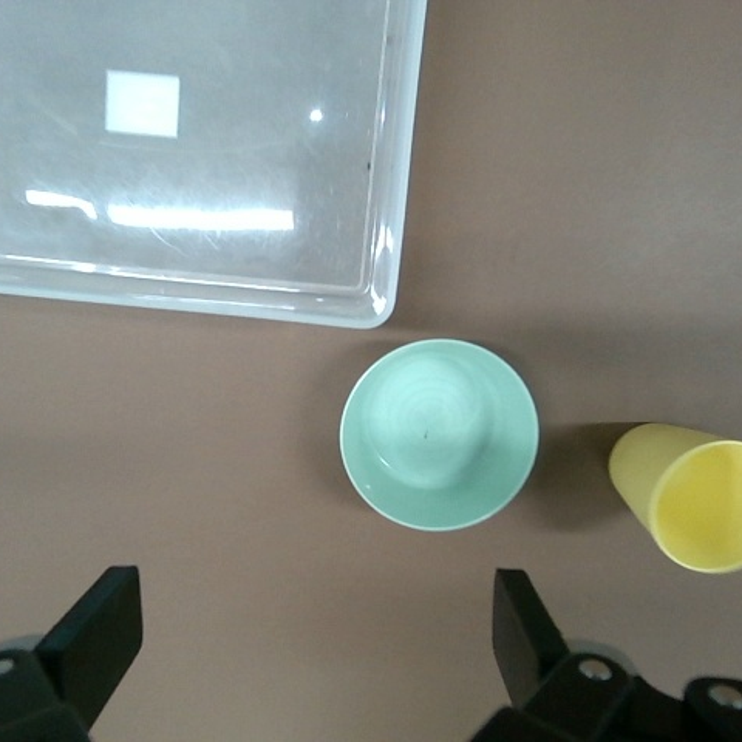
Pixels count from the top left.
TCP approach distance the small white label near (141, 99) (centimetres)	22.6
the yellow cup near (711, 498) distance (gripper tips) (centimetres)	31.2
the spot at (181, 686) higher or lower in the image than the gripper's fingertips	lower
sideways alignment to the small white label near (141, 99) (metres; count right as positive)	-0.123
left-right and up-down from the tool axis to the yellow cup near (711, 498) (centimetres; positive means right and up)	23.3, -3.1
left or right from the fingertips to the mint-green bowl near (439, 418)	right
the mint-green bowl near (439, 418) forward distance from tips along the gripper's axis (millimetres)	243
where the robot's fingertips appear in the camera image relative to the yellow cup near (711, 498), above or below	below
